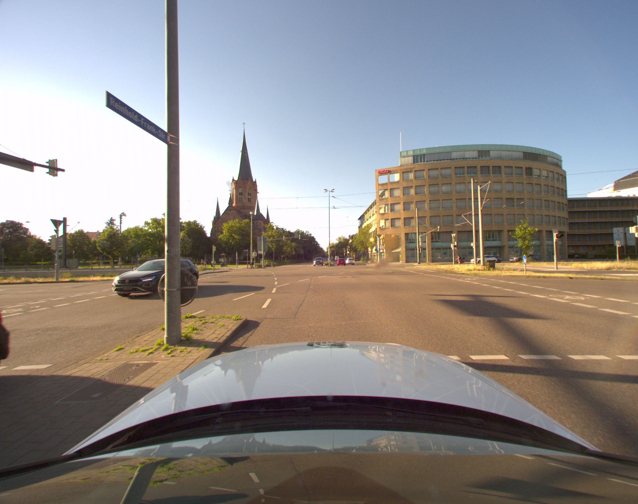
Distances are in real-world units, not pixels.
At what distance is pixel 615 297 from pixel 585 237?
85.6 m

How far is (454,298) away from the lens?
7.73 meters

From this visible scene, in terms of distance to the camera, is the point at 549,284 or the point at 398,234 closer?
the point at 549,284

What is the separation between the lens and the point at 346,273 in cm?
2124

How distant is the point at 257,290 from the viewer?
35.8ft

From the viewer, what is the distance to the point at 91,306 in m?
8.36

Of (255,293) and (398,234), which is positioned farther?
(398,234)

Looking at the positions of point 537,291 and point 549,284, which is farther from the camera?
point 549,284

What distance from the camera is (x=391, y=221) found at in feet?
183

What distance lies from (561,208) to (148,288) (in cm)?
8180

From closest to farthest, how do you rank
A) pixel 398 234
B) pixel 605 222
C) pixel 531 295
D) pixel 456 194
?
1. pixel 531 295
2. pixel 456 194
3. pixel 398 234
4. pixel 605 222

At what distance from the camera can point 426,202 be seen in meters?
53.3

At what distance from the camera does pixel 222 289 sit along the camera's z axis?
38.0 feet

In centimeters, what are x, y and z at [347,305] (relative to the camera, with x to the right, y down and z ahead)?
(70, 161, 708)

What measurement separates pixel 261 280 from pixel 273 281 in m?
1.57

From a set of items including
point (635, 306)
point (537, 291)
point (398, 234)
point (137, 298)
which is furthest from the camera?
point (398, 234)

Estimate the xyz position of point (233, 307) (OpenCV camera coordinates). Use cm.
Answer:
(-275, 172, 727)

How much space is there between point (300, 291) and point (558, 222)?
7401cm

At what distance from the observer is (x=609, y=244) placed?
65756 mm

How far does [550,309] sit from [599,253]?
92004mm

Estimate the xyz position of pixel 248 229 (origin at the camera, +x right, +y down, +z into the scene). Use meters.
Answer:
(-24.35, -6.81, 77.38)

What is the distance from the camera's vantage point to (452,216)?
52324 mm

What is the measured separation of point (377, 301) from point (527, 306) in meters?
4.01
